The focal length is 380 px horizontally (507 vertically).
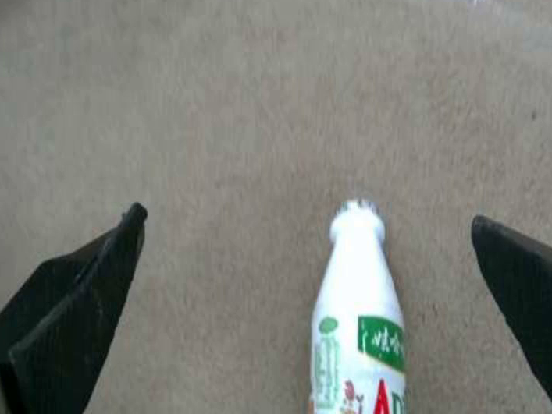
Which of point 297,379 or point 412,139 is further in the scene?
point 412,139

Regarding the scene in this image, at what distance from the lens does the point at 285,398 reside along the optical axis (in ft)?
0.690

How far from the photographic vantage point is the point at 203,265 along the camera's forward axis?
0.808 feet

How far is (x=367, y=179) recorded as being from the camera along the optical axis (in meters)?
0.259

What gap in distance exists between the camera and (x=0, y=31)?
1.189 ft

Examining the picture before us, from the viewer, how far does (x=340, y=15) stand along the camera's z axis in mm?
321

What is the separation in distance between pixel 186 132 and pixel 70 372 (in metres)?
0.221

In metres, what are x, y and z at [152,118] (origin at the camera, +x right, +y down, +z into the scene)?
(-0.095, -0.050, 0.299)

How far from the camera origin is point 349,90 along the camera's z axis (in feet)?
0.951

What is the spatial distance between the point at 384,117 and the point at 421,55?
0.055 m

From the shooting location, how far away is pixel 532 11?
303mm

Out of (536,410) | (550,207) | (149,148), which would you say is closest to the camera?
(536,410)

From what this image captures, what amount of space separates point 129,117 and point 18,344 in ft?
0.827

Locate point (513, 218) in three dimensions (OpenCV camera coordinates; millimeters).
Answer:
(149, 6, 237)

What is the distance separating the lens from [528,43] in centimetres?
29.0

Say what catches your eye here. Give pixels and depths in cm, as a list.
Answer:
- small white bottle (360, 359): 18.4 cm

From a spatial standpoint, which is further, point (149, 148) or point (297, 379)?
point (149, 148)

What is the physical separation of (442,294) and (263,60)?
0.617 ft
